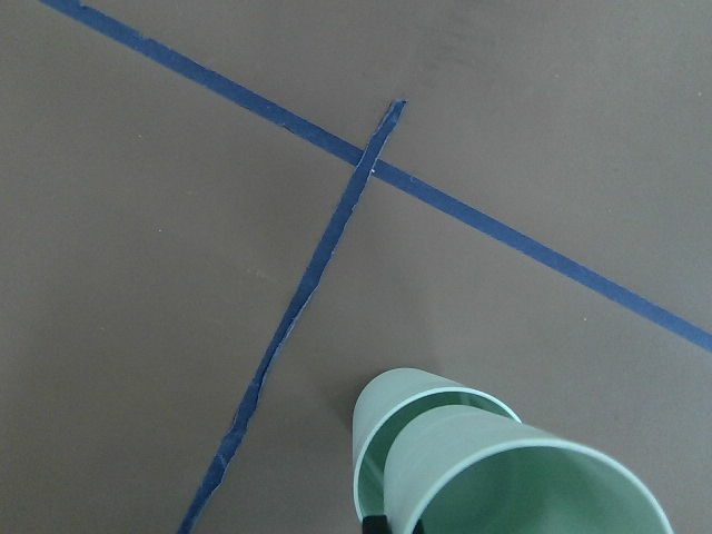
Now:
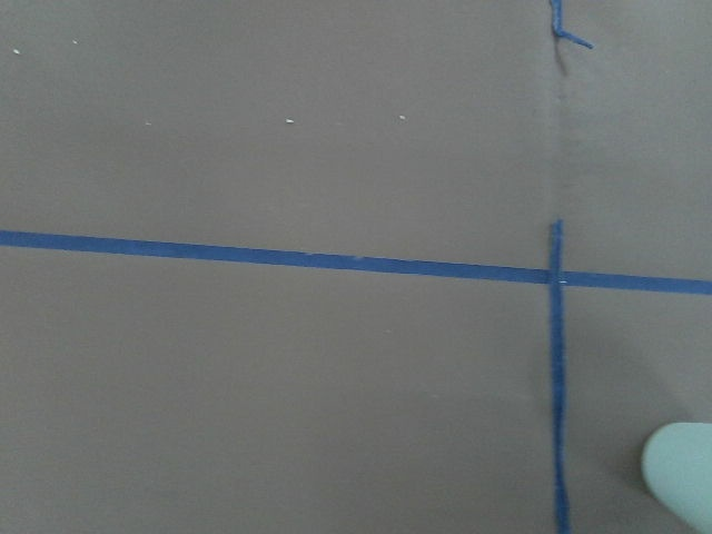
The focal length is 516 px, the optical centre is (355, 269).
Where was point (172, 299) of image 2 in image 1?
out of view
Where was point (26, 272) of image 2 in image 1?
out of view
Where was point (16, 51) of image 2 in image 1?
out of view
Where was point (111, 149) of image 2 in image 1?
out of view
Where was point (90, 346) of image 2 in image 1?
out of view
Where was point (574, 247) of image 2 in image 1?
[404, 139]
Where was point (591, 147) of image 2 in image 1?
[478, 36]
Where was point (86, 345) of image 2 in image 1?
out of view
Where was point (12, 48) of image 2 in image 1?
out of view
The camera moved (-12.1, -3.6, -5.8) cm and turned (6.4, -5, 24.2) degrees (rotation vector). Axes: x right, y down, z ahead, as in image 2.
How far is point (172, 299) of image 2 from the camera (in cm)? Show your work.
In image 1: out of view, so can't triangulate
Depth ≈ 33.3 cm
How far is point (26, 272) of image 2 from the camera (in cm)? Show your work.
In image 1: out of view, so can't triangulate
Depth ≈ 33.0 cm
